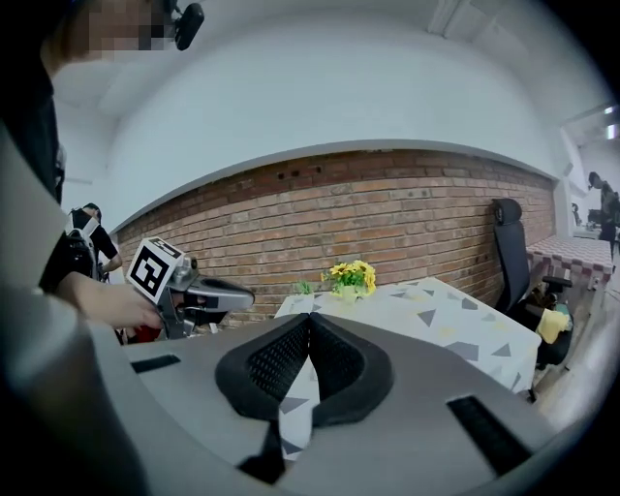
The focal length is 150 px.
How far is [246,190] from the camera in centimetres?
72.0

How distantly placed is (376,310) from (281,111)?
93.3 cm

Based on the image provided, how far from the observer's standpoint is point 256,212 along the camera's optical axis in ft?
2.39

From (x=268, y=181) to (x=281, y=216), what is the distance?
0.20 meters

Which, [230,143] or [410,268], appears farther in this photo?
[410,268]

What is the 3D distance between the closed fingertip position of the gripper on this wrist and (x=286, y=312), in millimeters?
537

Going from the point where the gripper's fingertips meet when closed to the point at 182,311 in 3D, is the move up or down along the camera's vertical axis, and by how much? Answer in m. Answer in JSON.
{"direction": "down", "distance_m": 0.046}

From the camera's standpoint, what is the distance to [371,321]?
44.3 centimetres

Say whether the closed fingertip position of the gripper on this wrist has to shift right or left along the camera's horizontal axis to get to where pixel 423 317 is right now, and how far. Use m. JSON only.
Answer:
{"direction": "right", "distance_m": 0.381}

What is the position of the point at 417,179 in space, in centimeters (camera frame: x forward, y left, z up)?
(62.2, -54.4, 33.8)

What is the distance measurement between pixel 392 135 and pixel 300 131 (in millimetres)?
393

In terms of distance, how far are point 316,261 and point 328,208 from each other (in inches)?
10.37

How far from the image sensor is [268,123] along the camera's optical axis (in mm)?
532

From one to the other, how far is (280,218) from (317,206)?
19.2 cm

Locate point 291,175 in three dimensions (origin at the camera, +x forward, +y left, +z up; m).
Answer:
(0.689, 0.103, 0.348)

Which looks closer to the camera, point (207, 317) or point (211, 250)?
point (207, 317)

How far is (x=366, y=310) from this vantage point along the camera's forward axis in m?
0.51

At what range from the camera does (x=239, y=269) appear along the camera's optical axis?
773 millimetres

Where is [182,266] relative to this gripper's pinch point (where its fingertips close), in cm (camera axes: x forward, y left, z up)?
(7.9, 19.6, 1.9)

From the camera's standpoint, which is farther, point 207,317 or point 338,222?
point 338,222

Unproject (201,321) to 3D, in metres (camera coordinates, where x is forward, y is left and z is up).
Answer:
(0.185, 0.174, -0.121)

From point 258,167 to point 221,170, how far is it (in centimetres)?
19.3

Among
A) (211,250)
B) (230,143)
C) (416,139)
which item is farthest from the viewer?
(211,250)

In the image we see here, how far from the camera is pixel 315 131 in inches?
20.49

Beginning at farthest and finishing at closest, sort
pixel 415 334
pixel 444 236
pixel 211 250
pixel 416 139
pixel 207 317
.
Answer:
pixel 211 250 → pixel 444 236 → pixel 416 139 → pixel 415 334 → pixel 207 317

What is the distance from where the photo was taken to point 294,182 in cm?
69.1

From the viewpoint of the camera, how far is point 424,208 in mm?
634
